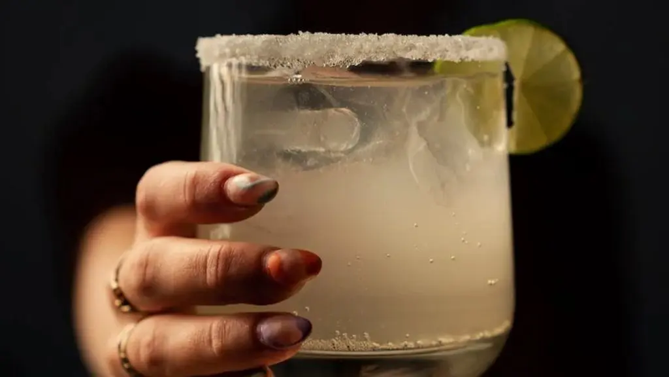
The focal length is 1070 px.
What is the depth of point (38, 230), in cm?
50.5
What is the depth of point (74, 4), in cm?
50.0
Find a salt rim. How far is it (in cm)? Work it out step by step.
Position in the image: (342, 48)
Edge pixels: (195, 48), (503, 48)
Span in the image = 503 − 195 = 308 px
Real span ≈ 8.1 cm
Depth = focal length × real span / span in the image = 1070 × 8.1 / 308 = 28.1 cm
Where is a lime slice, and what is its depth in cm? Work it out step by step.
Position in the image: (538, 82)
Edge pixels: (523, 19), (551, 143)
Span in the image = √((551 − 523)² + (143 − 19)²) = 127 px
Real span ≈ 4.2 cm
Depth = focal length × real span / span in the image = 1070 × 4.2 / 127 = 35.4 cm
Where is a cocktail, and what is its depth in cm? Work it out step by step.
Position in the image: (374, 191)
Edge pixels: (300, 35), (463, 376)
Span in the image = √((463 − 300)² + (376 − 35)²) = 378 px
Real span ≈ 10.1 cm
Depth = focal length × real span / span in the image = 1070 × 10.1 / 378 = 28.6 cm
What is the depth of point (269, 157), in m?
0.290
